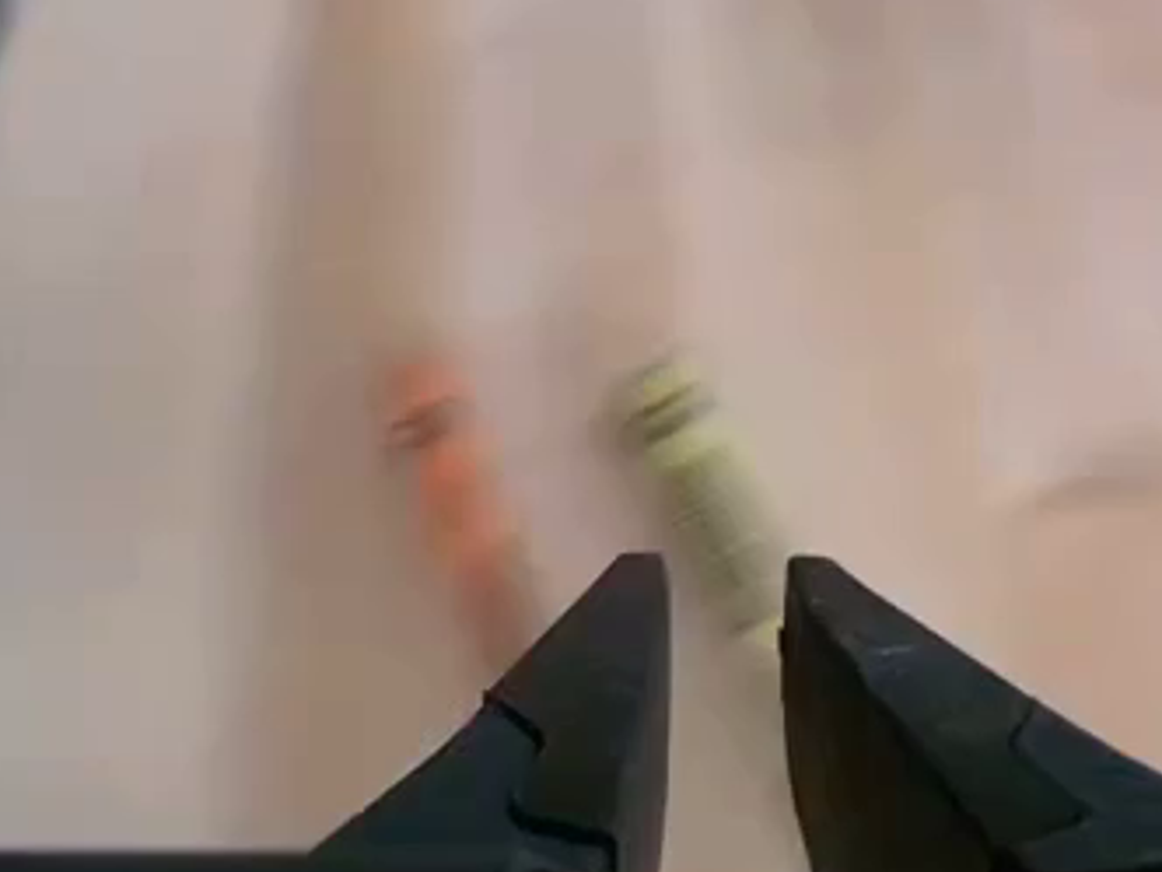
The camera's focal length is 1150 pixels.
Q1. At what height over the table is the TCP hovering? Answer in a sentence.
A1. The tips are 2.3 inches up.

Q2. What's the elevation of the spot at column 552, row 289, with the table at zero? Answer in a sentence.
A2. Its height is 0.0 inches.

